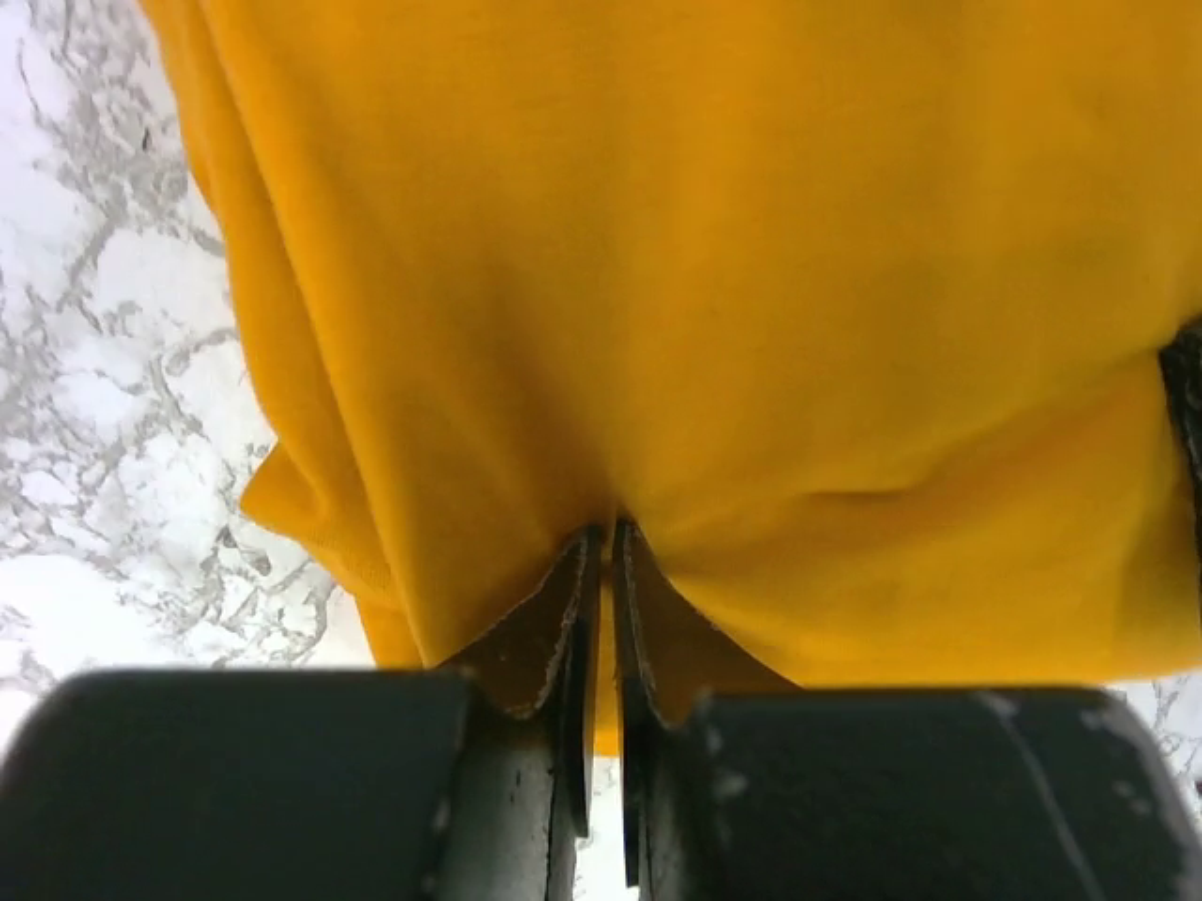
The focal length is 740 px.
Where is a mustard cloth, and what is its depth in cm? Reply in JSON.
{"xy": [812, 286], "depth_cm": 12.5}
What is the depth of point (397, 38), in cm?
10.7
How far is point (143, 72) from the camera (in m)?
0.116
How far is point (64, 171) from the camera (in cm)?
12.0
